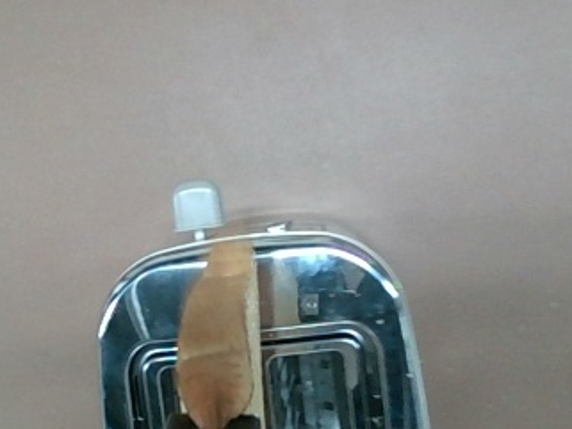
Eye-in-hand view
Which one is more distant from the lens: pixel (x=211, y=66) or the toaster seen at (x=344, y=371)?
pixel (x=211, y=66)

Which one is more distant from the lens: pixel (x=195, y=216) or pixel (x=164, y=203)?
pixel (x=164, y=203)

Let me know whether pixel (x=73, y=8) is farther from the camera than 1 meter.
no

